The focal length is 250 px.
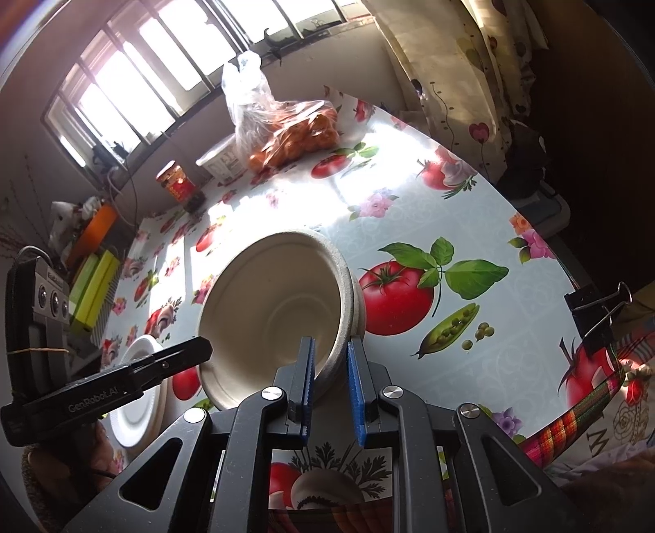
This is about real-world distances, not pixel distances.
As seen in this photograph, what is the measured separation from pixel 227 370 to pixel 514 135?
70.3cm

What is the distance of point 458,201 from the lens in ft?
0.713

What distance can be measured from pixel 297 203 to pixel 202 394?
0.893 feet

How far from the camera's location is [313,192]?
13.35 inches

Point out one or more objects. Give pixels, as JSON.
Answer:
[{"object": "binder clip", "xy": [597, 311]}]

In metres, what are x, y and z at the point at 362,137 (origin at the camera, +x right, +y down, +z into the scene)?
(0.060, -0.239, 0.378)

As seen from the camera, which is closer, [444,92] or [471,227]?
[471,227]

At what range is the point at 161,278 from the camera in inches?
17.32

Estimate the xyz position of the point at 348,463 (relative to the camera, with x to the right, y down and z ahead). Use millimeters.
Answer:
(14, 126, 137)

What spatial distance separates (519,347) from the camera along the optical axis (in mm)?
128

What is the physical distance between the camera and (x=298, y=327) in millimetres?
191

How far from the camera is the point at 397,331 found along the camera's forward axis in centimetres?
18.0

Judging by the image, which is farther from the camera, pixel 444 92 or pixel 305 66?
pixel 305 66

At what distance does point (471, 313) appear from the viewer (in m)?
0.159

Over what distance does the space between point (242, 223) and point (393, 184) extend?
242mm

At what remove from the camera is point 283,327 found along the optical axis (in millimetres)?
198

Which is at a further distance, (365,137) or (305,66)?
(305,66)

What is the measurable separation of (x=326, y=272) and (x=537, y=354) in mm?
161
